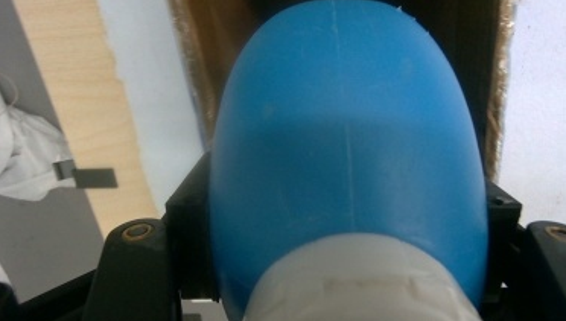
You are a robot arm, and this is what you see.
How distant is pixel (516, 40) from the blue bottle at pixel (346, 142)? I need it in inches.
9.8 inches
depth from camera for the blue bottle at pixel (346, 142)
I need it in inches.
2.6 inches
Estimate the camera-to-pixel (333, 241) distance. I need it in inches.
2.4 inches
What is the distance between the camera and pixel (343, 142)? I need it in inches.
2.6 inches
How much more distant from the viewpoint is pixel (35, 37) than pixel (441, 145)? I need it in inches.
9.0 inches
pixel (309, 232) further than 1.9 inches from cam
Yep
